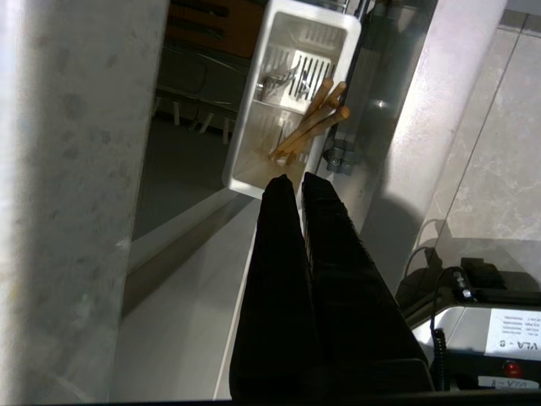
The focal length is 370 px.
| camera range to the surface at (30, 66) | 0.065 m. |
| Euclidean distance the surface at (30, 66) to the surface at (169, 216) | 0.177 m. |
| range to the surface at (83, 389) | 0.102 m. |
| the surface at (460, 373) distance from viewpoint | 0.685 m. |
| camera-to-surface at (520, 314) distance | 0.626 m. |
